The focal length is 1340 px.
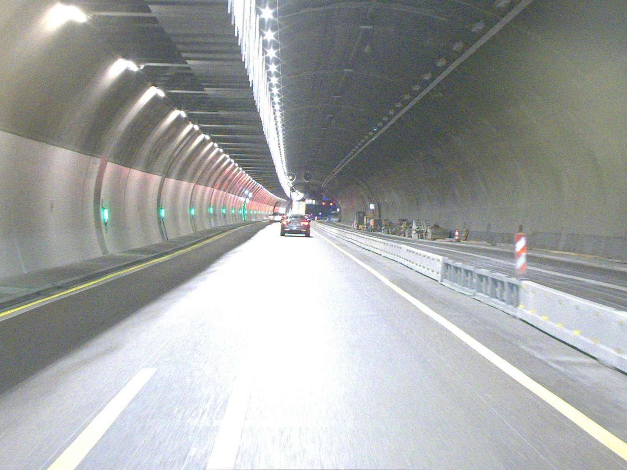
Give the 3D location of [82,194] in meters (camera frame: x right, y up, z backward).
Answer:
(-6.39, 1.12, -37.06)

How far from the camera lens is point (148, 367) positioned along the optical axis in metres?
12.9

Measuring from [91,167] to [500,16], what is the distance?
13.0m

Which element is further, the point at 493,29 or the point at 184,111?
the point at 184,111

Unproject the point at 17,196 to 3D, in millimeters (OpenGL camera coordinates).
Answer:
(-6331, 821, -28653)

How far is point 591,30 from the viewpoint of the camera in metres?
35.9

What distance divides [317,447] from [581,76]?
111ft

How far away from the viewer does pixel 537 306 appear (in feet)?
61.3

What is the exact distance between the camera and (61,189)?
111ft

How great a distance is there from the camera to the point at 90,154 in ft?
122

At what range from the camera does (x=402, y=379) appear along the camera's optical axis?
488 inches

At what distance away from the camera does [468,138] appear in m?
70.9

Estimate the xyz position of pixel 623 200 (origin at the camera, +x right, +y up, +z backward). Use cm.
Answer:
(1038, 116, -4505)

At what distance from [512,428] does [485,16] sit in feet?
107

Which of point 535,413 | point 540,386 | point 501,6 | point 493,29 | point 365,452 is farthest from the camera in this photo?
point 493,29

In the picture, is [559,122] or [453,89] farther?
[453,89]

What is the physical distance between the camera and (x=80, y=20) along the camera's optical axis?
26.5 meters

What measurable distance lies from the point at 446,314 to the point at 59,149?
15.5 meters

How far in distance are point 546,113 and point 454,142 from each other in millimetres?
27293

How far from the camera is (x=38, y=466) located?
7.88 meters

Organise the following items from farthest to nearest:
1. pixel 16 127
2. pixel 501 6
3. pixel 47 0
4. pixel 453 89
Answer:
pixel 453 89
pixel 501 6
pixel 16 127
pixel 47 0

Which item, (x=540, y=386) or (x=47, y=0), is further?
(x=47, y=0)

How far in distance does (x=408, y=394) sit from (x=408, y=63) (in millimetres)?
46880
